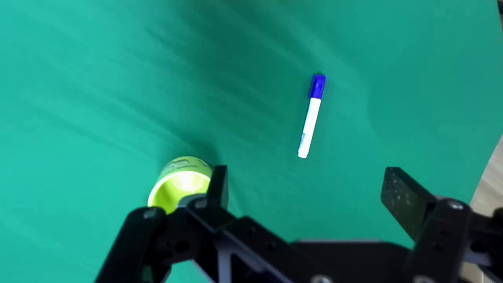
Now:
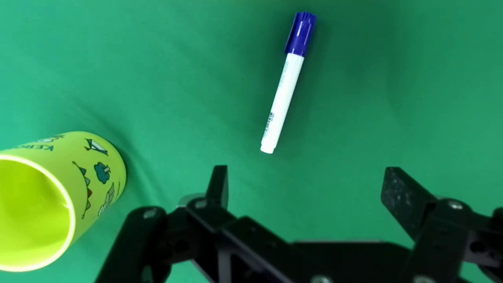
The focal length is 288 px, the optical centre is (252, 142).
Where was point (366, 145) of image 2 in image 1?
[358, 147]
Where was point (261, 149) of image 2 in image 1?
[298, 155]
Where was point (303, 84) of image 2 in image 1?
[320, 114]
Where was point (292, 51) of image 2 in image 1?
[314, 96]
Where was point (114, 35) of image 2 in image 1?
[208, 95]
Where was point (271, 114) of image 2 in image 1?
[303, 134]
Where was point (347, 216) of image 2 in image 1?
[351, 193]
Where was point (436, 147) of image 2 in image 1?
[397, 144]
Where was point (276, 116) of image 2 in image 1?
[306, 135]
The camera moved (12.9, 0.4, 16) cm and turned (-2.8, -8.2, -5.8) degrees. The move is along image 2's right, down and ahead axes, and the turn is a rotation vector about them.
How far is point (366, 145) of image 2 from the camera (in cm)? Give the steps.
Match in image 1: (358, 147)
Lens distortion: small
With the camera's turn undone = (358, 147) rotated by (2.8, 8.2, 5.8) degrees = (407, 146)
Parallax in x = 407 - 366 = 41 px
Pixels from centre = 407 - 252 = 155 px
Depth = (focal length · move right - pixels from centre · move ahead) / parallax = (288 · 12.9 - 155 · 16) / 41 = (3715.2 - 2480) / 41 = 1235.2 / 41 = 30.1 cm
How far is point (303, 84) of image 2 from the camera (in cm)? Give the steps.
Match in image 1: (320, 114)
Lens distortion: small
With the camera's turn undone = (320, 114) rotated by (2.8, 8.2, 5.8) degrees = (369, 108)
Parallax in x = 369 - 303 = 66 px
Pixels from centre = 369 - 252 = 117 px
Depth = (focal length · move right - pixels from centre · move ahead) / parallax = (288 · 12.9 - 117 · 16) / 66 = (3715.2 - 1872) / 66 = 1843.2 / 66 = 27.9 cm
